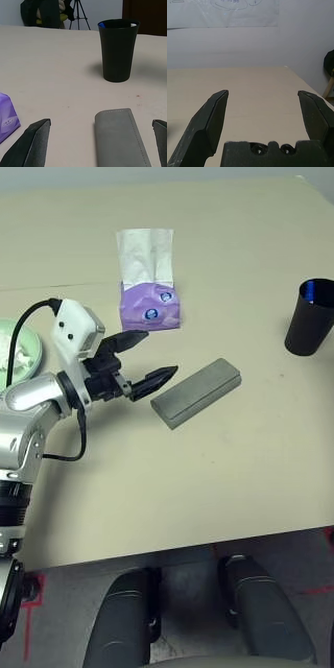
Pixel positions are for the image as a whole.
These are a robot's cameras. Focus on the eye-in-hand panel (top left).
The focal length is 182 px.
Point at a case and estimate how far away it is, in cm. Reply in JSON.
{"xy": [123, 154], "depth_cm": 20.5}
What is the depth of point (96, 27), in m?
2.30
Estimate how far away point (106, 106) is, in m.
0.32
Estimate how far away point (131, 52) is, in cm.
36.2
